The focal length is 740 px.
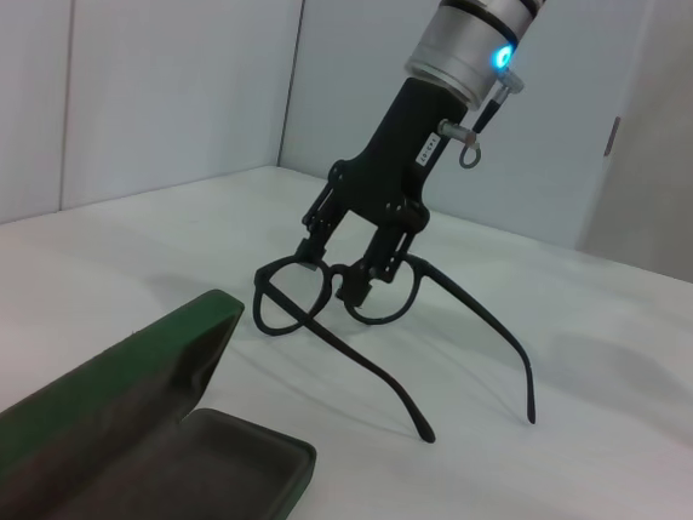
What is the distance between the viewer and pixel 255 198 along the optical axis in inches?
31.36

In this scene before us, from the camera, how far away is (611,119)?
31.82 inches

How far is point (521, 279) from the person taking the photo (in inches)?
27.77

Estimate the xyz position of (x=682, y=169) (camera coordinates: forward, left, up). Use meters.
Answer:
(1.222, -0.546, 0.148)

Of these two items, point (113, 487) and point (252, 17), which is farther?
point (252, 17)

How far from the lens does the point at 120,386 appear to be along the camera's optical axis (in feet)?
0.807

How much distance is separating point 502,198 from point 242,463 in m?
0.607

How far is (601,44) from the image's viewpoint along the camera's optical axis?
2.610ft

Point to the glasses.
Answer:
[285, 307]

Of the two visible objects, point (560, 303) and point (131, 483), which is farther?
point (560, 303)

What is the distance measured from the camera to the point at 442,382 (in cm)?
46.7

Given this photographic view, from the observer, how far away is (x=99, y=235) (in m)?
0.597

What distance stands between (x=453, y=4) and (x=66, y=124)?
0.331 m

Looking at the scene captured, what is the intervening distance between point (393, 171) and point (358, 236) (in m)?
0.289

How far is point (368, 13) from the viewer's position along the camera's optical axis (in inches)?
35.16

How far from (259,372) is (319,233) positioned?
0.317 feet

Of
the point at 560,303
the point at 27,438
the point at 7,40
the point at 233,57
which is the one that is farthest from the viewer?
the point at 233,57

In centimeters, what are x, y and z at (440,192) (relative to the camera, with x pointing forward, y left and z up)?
(89.2, -11.3, 8.2)
